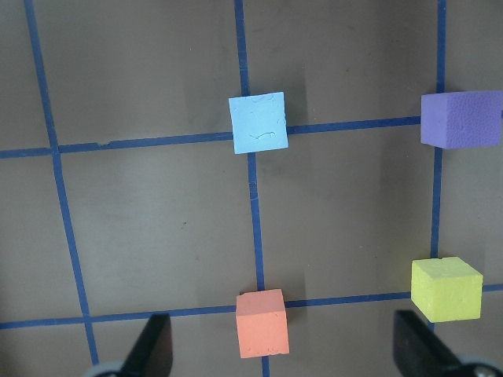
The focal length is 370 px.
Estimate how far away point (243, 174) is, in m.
0.467
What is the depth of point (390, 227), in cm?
48.5
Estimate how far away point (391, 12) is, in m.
0.427
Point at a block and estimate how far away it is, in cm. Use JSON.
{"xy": [446, 290], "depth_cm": 44.2}
